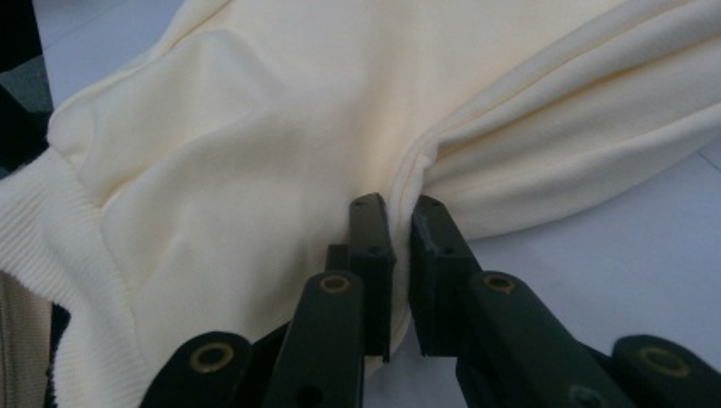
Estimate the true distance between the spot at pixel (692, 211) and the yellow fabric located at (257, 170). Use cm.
Roughly 13.3 cm
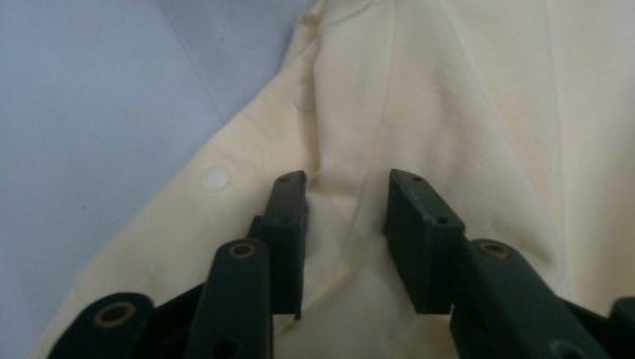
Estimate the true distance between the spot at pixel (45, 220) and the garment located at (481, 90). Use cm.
Roughly 15.3 cm
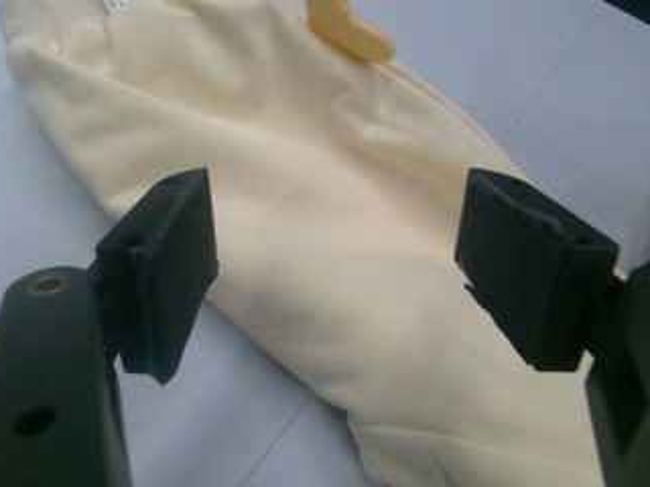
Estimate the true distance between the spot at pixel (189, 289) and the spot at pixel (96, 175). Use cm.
Roughly 9.5 cm
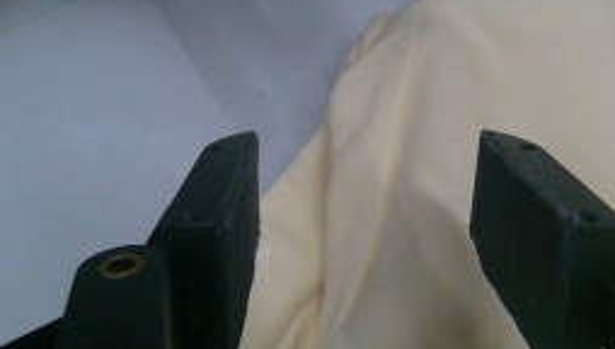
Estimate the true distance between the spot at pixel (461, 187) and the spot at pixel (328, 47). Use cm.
Roughly 8.7 cm
